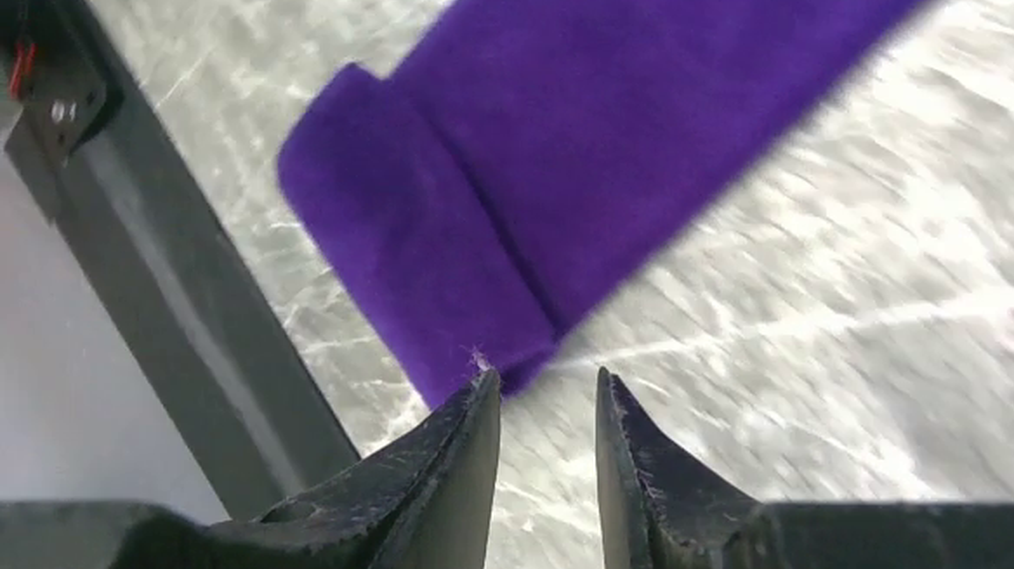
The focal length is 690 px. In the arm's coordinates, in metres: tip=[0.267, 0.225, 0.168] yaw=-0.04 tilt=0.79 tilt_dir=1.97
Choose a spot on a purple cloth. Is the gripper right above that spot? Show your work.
Purple cloth: at (638, 37)
Spot straight below the gripper: (707, 287)
Error right in the picture ≈ -0.030 m
Error up in the picture ≈ 0.103 m
Picture right, in the arm's axes = (cos(yaw), sin(yaw)) = (cos(-0.04), sin(-0.04)) = (0.999, -0.040)
Picture up, in the arm's axes = (-sin(yaw), cos(yaw)) = (0.040, 0.999)
Move = error right × picture right + error up × picture up = -0.030 × (0.999, -0.040) + 0.103 × (0.040, 0.999) = (-0.026, 0.104) m
New position = tip + move = (0.267, 0.225) + (-0.026, 0.104) = (0.241, 0.329) m
Length of the move = √((-0.026)² + 0.104²) = 0.107 m
Lined up (within 0.02 m)? 0.107 ≥ 0.02, so no
